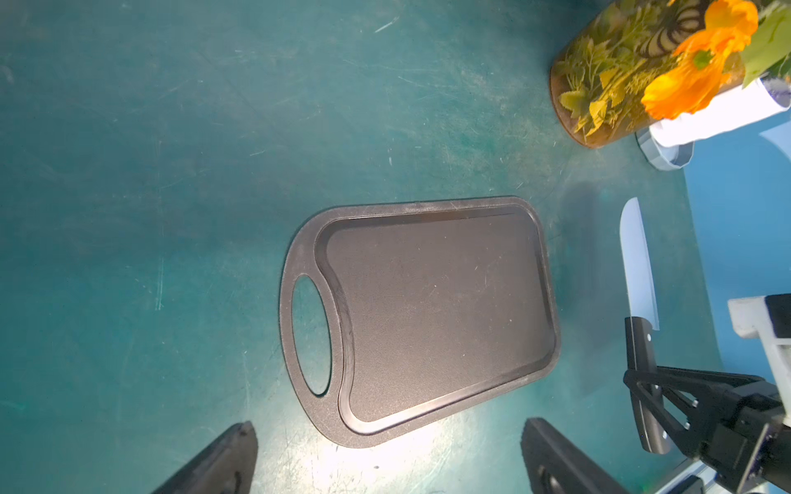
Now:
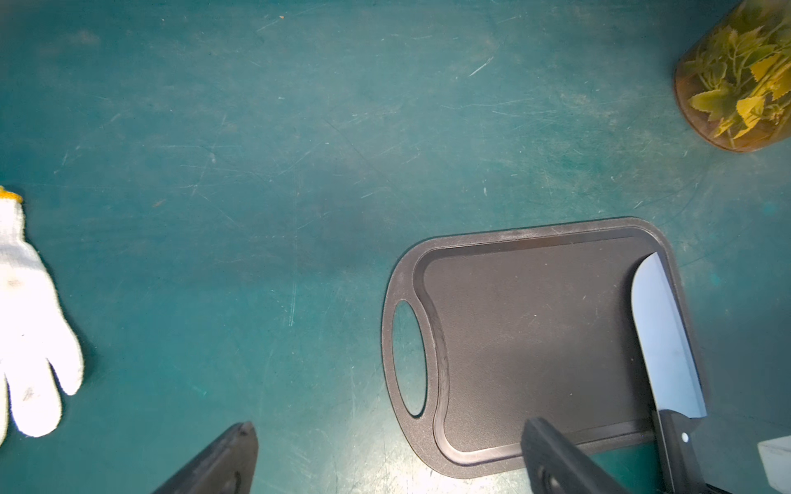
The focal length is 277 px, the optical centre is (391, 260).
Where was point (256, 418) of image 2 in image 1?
[114, 426]
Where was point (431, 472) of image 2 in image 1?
[337, 447]
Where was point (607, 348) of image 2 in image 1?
[491, 310]
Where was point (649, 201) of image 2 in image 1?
[528, 182]
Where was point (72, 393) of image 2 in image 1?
out of view
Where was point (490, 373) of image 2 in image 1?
[394, 342]
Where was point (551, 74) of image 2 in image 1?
[455, 50]
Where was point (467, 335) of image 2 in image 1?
[372, 307]
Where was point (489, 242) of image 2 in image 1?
[394, 214]
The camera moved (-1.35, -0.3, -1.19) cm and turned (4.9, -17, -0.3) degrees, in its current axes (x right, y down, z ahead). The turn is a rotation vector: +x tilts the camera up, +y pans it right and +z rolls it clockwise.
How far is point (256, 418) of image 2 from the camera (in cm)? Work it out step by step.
Match in image 1: (114, 426)
Lens distortion: small, but non-square pixels can throw off triangulation
Estimated depth ~ 23.5 cm
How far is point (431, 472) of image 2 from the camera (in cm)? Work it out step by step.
Match in image 1: (337, 447)
Lens distortion: small, but non-square pixels can throw off triangulation
Estimated depth ~ 24.0 cm
